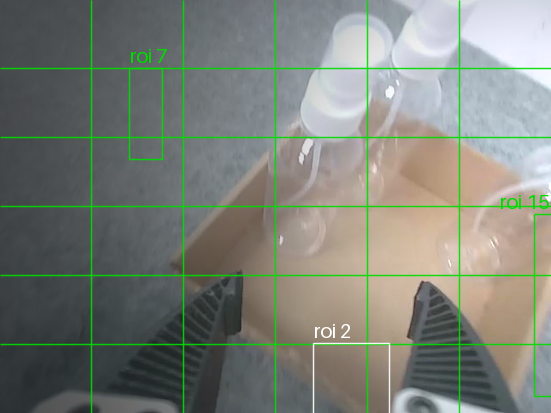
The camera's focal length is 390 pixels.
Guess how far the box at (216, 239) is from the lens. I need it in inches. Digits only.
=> 8.3
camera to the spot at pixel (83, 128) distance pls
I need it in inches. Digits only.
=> 10.5
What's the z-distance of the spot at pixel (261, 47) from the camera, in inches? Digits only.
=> 12.7
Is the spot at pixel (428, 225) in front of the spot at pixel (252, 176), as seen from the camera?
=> no
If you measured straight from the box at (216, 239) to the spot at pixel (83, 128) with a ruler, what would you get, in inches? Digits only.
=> 5.4
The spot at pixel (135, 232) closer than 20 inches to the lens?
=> yes
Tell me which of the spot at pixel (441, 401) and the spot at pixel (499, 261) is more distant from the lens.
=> spot at pixel (499, 261)
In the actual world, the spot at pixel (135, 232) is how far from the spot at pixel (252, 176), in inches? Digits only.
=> 3.4
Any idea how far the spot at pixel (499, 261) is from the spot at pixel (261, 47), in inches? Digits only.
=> 9.4
